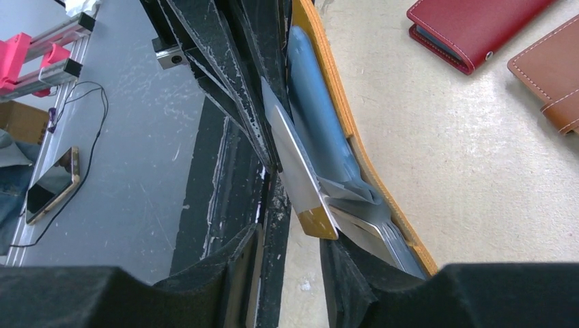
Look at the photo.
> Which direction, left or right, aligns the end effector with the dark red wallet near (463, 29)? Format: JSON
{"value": "right"}
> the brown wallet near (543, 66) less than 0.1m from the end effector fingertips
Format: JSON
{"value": false}
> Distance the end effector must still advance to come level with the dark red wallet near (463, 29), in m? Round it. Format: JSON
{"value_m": 0.15}
